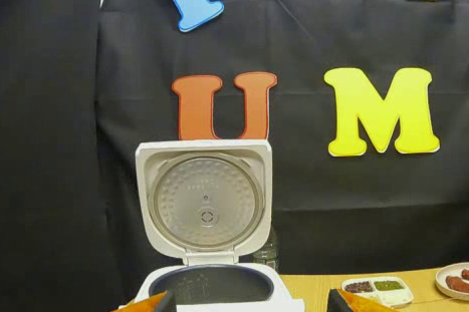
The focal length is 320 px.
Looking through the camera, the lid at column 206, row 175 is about 51.5 cm away.
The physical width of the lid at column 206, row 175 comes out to 22.4 cm.
